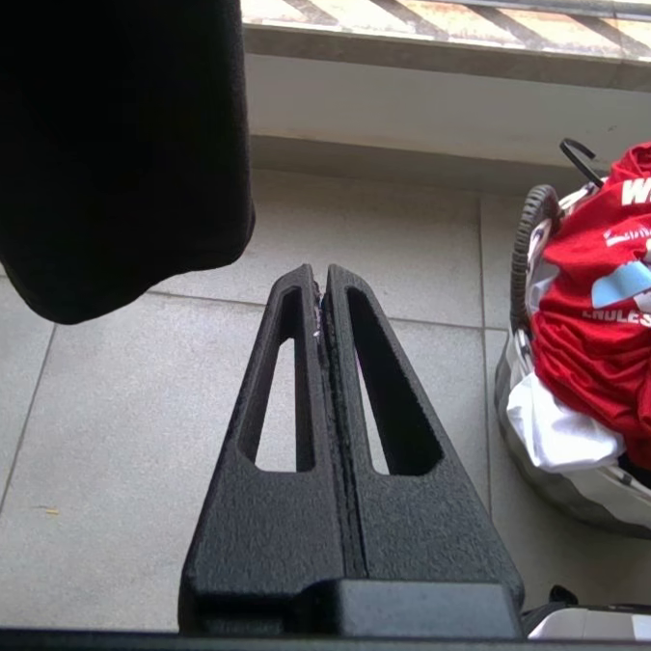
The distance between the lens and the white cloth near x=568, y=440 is 46 cm.
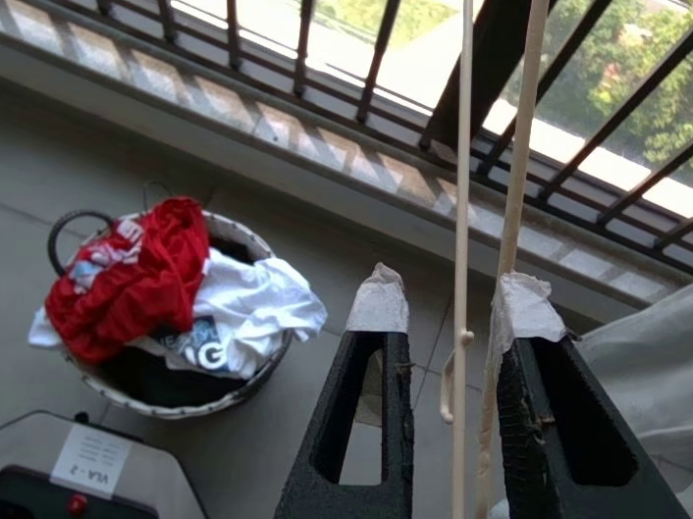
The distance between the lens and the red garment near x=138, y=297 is 93 cm.
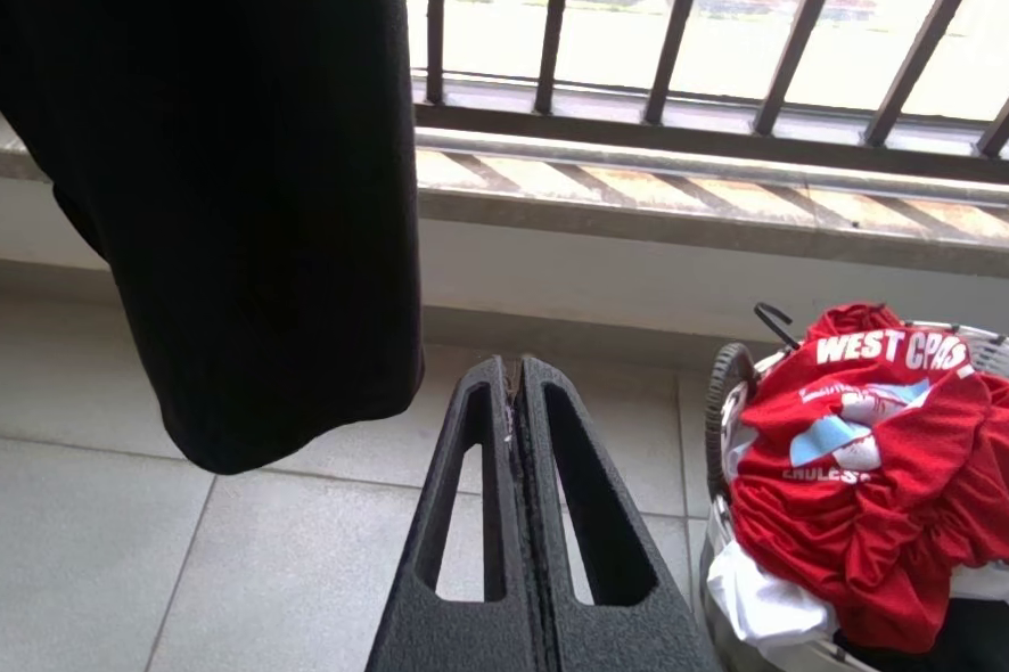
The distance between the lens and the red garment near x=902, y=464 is 48 cm.
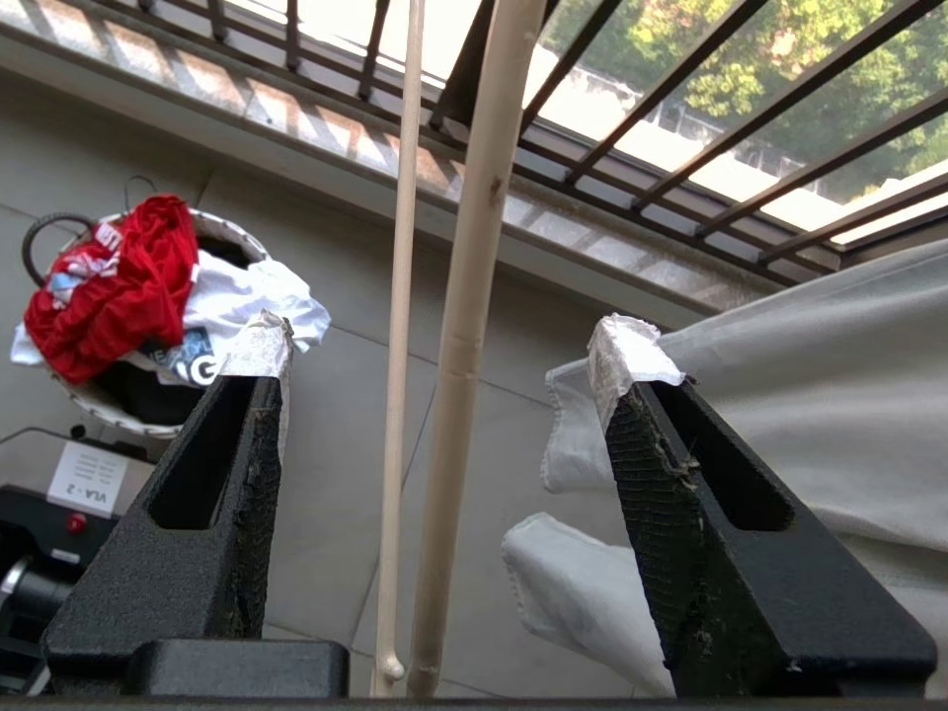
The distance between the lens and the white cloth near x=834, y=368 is 50 cm.
